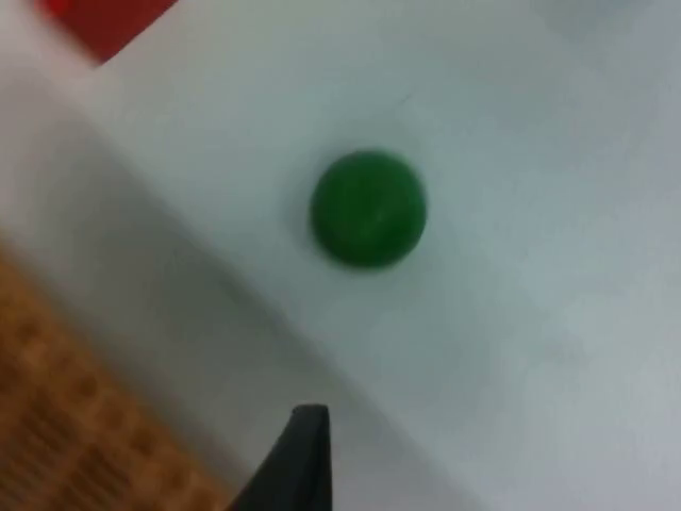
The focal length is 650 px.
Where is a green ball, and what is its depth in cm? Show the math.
Position in the image: (369, 209)
Endpoints: (368, 150), (368, 268)
Apparent size = 268 - 150 = 118 px
Actual size ≈ 4.5 cm
Depth = focal length · actual size / apparent size = 650 · 4.5 / 118 = 24.8 cm
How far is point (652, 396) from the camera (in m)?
0.238
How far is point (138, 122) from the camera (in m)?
0.255
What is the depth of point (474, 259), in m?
0.245
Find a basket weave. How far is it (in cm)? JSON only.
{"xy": [63, 427], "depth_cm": 24.9}
